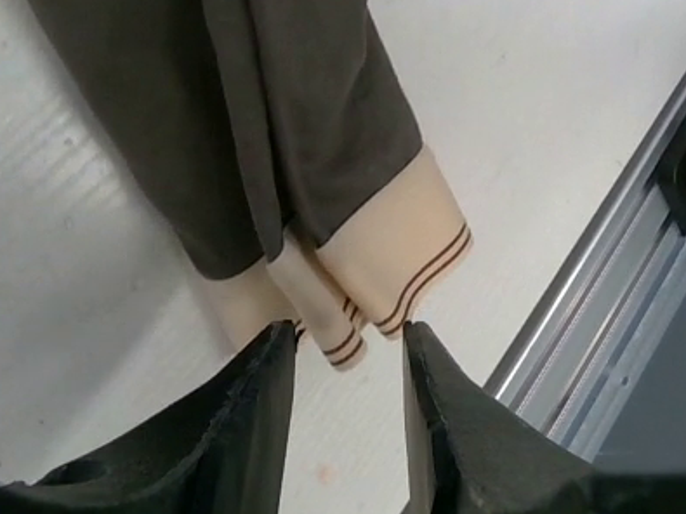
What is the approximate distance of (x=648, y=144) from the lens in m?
0.322

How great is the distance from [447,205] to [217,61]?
0.082m

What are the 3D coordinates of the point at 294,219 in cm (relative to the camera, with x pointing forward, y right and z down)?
(17.5, -1.2, -1.0)

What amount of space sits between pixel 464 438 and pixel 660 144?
0.290m

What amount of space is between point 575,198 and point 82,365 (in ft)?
0.701

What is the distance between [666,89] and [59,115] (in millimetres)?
282

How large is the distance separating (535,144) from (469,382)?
189mm

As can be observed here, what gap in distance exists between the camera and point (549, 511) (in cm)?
4.0

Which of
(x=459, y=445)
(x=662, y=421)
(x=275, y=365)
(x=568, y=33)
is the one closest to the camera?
(x=459, y=445)

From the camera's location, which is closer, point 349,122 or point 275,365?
point 275,365

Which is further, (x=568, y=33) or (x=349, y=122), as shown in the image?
(x=568, y=33)

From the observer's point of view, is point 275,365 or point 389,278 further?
point 389,278

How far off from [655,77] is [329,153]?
21.8cm

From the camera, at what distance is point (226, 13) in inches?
6.06

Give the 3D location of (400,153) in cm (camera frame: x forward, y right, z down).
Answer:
(19.2, 1.7, -3.0)

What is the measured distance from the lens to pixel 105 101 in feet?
0.529

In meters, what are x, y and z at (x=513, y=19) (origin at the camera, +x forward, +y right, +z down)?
(0.252, 0.066, -0.091)

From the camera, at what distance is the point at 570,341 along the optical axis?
0.313 m

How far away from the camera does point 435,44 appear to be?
0.233 meters

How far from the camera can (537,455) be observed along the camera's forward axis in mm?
79

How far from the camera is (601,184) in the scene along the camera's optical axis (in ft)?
1.009

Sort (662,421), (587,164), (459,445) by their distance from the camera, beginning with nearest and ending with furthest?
(459,445), (587,164), (662,421)

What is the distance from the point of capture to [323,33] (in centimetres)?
16.6
